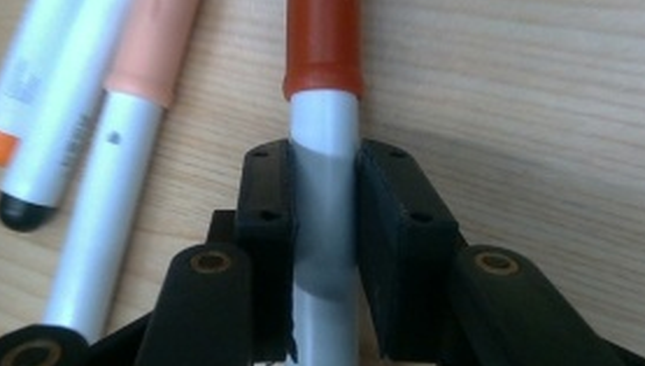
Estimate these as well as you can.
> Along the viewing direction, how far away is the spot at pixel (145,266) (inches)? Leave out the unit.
5.2
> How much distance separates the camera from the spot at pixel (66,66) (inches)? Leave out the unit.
5.0
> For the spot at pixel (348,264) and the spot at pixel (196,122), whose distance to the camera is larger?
spot at pixel (196,122)
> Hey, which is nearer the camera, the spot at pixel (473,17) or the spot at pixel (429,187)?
spot at pixel (429,187)
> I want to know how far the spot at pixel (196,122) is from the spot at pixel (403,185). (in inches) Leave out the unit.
2.8
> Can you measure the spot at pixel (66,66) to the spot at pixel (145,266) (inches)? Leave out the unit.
2.3
